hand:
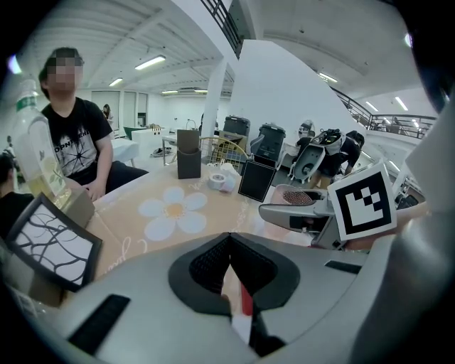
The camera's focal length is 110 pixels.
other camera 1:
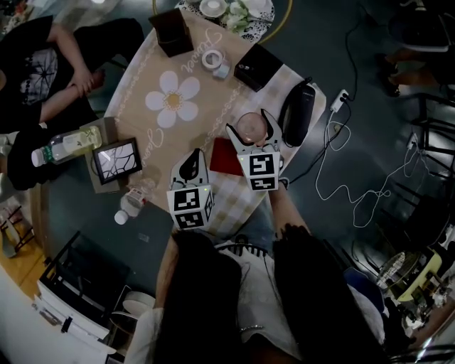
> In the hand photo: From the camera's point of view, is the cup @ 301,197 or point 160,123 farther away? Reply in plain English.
I'd go with point 160,123.
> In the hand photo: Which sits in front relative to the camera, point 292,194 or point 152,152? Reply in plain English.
Point 292,194 is the nearer one.
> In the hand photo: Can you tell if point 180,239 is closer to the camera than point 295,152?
yep
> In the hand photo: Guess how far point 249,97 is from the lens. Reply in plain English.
Point 249,97 sits about 2.35 m away.
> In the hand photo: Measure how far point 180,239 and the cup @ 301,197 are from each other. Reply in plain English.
My estimate is 0.26 m.
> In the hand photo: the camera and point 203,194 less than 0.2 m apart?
nope
